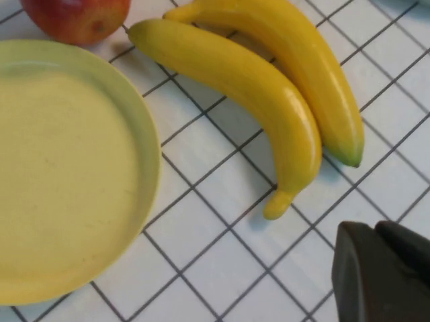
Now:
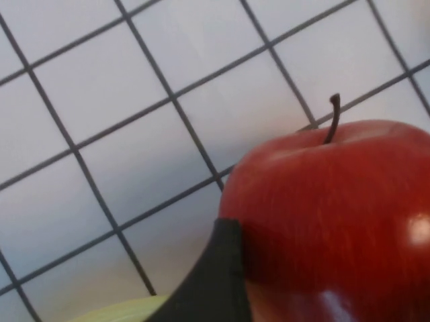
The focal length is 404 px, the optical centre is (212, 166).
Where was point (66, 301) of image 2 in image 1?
out of view
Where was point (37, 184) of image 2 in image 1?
out of view
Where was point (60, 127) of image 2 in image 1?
out of view
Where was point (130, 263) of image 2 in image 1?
out of view
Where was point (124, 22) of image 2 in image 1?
out of view
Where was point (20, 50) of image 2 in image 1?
out of view
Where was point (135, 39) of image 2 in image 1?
out of view
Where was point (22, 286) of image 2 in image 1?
out of view
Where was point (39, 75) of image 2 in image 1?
out of view
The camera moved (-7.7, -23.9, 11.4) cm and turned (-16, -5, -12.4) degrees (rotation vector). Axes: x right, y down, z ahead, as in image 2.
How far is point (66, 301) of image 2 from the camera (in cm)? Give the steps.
Same point in image 1: out of view, so can't triangulate
Estimated depth ≈ 17.0 cm
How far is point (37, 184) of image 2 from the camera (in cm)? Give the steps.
Same point in image 1: out of view, so can't triangulate
Estimated depth ≈ 17.0 cm
